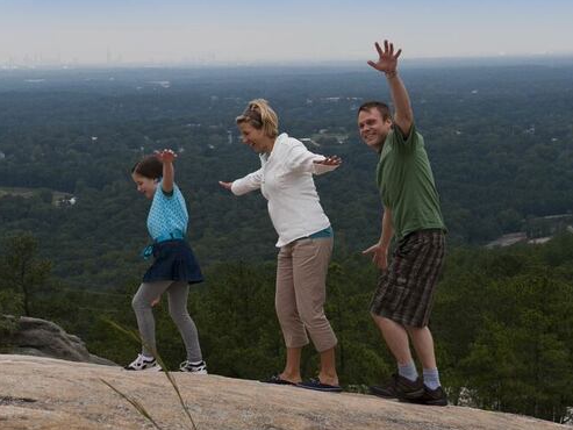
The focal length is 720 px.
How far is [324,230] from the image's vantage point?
17.8 feet

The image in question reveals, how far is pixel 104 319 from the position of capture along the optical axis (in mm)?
2123

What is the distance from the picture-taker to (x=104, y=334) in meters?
33.0

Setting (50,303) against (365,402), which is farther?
(50,303)

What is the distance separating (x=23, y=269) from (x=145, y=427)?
3168 cm

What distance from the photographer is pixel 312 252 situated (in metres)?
5.33

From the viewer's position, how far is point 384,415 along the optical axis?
180 inches

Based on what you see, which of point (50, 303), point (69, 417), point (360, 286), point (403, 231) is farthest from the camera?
point (360, 286)

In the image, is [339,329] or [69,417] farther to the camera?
[339,329]

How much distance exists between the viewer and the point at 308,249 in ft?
17.5

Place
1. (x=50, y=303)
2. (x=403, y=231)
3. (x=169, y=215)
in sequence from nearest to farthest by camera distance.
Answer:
(x=403, y=231) < (x=169, y=215) < (x=50, y=303)

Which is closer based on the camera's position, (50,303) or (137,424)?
(137,424)

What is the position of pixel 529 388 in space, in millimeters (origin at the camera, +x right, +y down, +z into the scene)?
(7881, 5639, 23489)

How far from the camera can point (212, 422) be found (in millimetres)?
3866

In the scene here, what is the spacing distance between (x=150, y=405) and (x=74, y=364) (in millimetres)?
2110

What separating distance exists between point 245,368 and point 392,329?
21318 millimetres

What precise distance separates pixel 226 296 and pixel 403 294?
992 inches

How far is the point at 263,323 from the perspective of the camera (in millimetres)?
29476

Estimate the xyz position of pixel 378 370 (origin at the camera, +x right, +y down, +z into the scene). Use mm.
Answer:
(2974, 5029, 23337)

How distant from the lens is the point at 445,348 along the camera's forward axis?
31.1 metres

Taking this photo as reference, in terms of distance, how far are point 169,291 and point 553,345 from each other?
21.1m

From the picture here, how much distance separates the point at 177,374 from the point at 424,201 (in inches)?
89.1

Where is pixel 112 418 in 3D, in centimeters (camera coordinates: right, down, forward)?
(-90, 105, 369)
